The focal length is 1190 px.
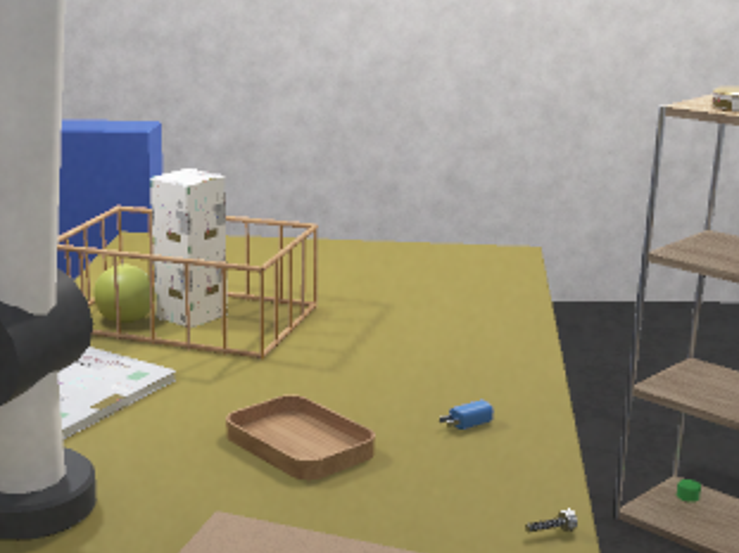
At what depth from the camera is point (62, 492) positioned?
3.410 ft

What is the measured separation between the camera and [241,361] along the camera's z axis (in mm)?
1440

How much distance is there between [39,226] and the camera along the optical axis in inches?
38.02

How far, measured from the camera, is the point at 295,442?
122.7cm

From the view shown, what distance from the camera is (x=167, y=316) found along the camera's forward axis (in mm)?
1567

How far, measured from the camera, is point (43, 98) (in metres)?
0.93
